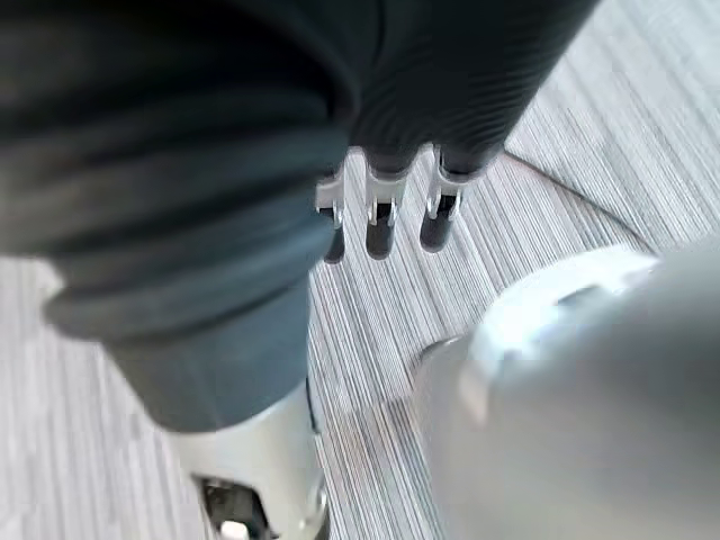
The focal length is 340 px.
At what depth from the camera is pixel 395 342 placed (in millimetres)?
563

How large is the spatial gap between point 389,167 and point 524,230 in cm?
42.5

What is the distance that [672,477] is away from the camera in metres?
0.13

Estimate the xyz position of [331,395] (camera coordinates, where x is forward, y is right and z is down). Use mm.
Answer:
(600, -36, 196)

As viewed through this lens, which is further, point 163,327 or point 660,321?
point 660,321

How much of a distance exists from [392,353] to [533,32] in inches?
20.69

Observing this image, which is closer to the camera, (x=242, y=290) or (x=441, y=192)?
(x=242, y=290)

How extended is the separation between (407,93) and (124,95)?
0.06 m

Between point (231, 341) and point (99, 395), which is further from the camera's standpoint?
point (99, 395)

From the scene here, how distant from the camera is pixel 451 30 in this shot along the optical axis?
61 mm

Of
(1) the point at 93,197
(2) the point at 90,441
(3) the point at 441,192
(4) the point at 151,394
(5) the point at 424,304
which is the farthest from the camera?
(2) the point at 90,441

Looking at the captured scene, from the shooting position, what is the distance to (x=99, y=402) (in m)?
0.78

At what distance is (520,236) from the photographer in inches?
18.72

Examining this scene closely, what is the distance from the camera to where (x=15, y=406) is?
0.92 meters

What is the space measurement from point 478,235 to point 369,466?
1.339 ft

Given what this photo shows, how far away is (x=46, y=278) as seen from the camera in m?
0.91

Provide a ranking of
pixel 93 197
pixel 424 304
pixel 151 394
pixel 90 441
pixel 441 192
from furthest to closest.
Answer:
pixel 90 441, pixel 424 304, pixel 441 192, pixel 151 394, pixel 93 197

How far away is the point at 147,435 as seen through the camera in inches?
27.89

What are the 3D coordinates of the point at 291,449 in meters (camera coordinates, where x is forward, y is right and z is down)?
(0.092, -0.016, 0.044)

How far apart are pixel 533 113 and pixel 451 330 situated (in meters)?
0.33

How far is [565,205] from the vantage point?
46.0 cm

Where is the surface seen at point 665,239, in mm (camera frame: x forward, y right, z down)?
(416, 385, -56)

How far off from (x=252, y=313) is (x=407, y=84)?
5.7 centimetres
